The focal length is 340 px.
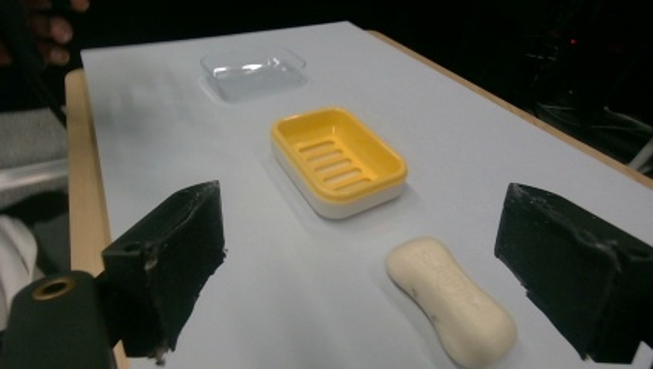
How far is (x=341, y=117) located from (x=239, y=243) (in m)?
0.178

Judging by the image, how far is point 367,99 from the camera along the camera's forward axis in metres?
0.469

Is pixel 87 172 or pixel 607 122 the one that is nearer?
pixel 87 172

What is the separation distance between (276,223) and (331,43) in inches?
17.59

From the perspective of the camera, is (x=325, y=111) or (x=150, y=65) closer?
(x=325, y=111)

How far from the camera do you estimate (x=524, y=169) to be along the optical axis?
37.4 cm

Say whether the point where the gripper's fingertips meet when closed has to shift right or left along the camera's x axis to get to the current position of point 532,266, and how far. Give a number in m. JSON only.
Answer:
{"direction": "right", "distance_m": 0.040}

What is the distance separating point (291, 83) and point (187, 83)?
0.147 metres

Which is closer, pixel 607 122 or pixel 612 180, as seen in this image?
pixel 612 180

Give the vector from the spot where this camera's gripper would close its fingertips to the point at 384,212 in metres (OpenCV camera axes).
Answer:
(0.045, 0.020, 0.197)

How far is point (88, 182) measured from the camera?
313mm

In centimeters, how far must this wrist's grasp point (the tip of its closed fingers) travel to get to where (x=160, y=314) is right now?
6.8

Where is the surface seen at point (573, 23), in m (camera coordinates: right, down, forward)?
(1.253, -0.813, 1.681)

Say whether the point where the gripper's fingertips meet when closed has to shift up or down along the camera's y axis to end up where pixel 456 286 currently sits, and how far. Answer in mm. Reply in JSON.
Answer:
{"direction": "down", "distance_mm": 61}

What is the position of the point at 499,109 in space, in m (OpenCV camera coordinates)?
(0.247, -0.106, 0.474)

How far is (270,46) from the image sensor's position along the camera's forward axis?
1.920 ft

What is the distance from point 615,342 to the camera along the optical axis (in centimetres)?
6.3

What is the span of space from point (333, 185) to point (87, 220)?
0.213 metres

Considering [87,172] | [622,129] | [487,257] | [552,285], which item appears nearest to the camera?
[552,285]

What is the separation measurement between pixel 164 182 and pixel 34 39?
157mm

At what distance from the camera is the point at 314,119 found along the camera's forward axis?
1.194ft

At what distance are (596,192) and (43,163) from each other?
0.596m

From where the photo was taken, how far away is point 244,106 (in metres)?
0.432

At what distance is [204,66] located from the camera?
1.637 feet

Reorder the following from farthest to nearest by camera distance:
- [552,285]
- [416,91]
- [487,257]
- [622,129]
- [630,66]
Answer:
[622,129] > [630,66] > [416,91] > [487,257] > [552,285]

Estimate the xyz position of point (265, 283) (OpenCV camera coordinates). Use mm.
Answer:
(-45, 74, 248)

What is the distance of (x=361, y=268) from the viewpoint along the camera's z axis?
0.264 metres
